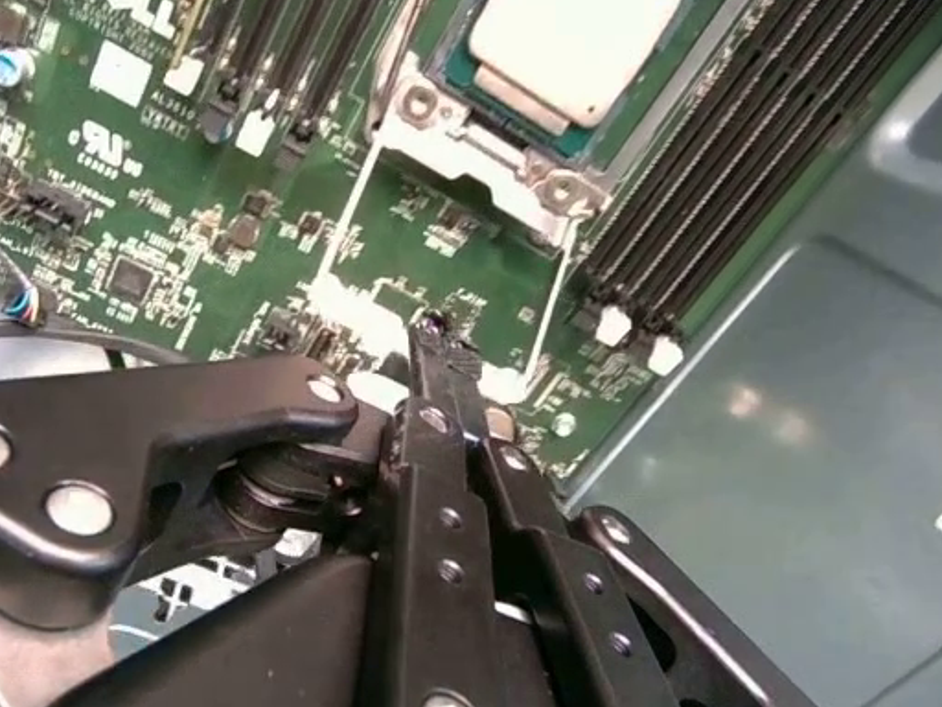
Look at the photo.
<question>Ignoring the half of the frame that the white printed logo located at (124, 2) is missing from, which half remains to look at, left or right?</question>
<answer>Left</answer>
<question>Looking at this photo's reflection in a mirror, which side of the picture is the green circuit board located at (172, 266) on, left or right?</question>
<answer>Right</answer>
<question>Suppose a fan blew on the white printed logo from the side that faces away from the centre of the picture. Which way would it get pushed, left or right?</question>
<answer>Right</answer>
